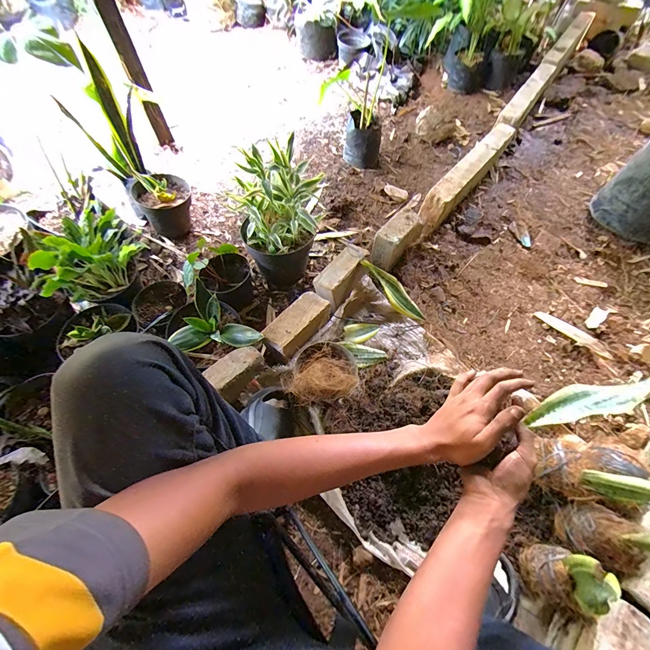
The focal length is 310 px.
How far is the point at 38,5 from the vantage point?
129.9 cm

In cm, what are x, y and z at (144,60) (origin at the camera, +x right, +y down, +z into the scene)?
(-92.3, -134.9, 158.4)

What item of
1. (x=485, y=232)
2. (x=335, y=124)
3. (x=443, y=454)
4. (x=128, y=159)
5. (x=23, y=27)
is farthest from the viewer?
(x=335, y=124)

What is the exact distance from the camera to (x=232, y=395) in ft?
2.363

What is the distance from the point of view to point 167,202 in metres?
1.017

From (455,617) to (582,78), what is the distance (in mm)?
2401

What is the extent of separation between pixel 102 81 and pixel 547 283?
1.409 m

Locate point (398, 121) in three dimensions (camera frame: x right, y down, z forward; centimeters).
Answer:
(35.7, -98.6, 150.6)

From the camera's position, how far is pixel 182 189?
3.442 ft

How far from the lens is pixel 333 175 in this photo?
4.262ft

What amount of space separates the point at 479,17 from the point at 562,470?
1.900 m

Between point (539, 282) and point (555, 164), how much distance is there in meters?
0.691

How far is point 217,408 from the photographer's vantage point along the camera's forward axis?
43.9 cm

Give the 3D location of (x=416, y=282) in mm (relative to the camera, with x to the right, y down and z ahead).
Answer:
(299, -139, 1016)

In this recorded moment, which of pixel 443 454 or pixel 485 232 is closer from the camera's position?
pixel 443 454

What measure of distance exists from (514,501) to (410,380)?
1.476ft

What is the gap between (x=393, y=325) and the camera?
923 mm

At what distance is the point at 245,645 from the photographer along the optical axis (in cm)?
34.5

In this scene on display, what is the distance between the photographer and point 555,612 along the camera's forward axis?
56.9 cm

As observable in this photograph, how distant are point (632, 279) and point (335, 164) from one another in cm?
116.0

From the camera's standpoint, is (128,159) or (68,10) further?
(68,10)

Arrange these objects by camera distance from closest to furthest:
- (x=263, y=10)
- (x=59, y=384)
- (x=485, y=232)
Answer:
1. (x=59, y=384)
2. (x=485, y=232)
3. (x=263, y=10)

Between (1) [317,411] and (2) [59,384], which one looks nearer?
(2) [59,384]
